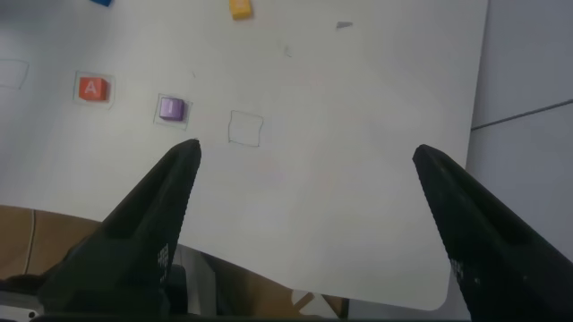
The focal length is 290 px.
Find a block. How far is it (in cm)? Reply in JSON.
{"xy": [92, 93], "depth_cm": 40.8}
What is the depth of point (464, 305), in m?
0.452
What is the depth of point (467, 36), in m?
0.492
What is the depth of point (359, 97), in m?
0.466
